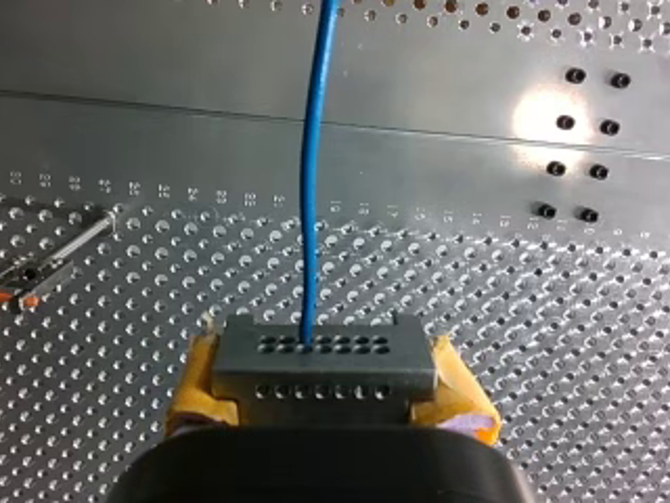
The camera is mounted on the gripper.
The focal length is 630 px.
I'm trying to figure out if pixel (x=511, y=401) or the clip at (x=3, y=294) is closer to the camera. Which? Answer in JSON.
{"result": "clip at (x=3, y=294)"}
Can you tell if pixel (x=363, y=263) is more than 850 millimeters away from the camera? Answer in JSON.
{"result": false}
how far is pixel (x=363, y=263) from the clip at (x=3, y=294) in real life
Give it in mm. Answer in JSON.
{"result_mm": 241}
What's the camera depth reading for pixel (x=624, y=168)? Give it in mm. Answer in JSON.
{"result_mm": 442}
i need the depth for pixel (x=208, y=114)
Give it in mm. Answer in JSON.
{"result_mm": 424}
